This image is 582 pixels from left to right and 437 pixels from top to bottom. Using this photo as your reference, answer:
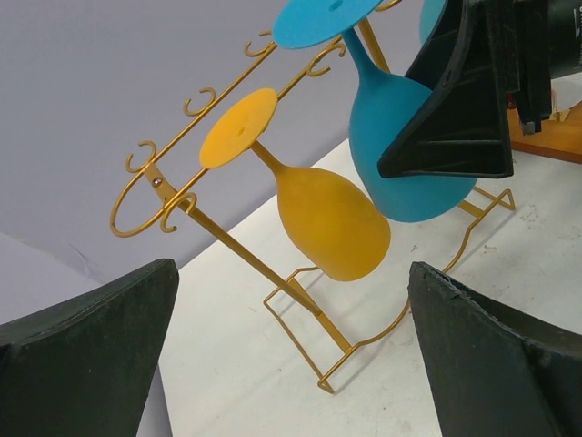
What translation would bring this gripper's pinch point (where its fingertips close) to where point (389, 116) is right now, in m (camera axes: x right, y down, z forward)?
(0.062, -0.082, 0.096)

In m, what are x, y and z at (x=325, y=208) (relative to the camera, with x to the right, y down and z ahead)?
(0.027, -0.008, 0.313)

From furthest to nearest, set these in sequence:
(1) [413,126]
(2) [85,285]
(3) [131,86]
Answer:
(2) [85,285] → (3) [131,86] → (1) [413,126]

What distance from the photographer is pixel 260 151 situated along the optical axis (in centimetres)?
29.7

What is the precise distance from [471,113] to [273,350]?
18.13 inches

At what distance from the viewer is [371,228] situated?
33.0 cm

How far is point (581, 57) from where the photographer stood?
0.639ft

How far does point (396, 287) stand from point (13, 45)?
22.22 inches

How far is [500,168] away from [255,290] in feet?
1.614

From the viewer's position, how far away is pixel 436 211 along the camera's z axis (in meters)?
0.281

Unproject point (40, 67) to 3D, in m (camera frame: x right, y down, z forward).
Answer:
(-0.314, -0.188, 0.502)

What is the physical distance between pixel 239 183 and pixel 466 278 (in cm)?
42.5

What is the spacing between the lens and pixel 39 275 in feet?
1.999

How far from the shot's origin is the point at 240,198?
753mm

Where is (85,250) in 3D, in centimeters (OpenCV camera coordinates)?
(-35.0, 5.5, 68.2)

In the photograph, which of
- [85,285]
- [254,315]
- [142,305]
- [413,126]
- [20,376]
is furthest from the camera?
[85,285]

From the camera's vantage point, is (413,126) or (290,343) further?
(290,343)

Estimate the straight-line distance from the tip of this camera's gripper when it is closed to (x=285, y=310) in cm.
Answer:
46.9

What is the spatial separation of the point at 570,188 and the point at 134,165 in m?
0.620

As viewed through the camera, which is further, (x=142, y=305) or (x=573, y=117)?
(x=573, y=117)

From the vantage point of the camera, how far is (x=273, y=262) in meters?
0.668

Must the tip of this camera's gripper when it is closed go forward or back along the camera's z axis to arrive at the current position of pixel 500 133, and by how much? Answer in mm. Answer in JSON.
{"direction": "forward", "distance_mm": 55}

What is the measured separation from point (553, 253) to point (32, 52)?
674 millimetres

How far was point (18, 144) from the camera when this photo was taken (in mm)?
543

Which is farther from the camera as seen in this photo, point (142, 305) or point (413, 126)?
point (413, 126)

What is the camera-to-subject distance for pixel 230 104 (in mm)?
632

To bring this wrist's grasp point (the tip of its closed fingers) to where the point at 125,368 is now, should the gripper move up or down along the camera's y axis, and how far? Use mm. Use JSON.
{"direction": "down", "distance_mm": 22}
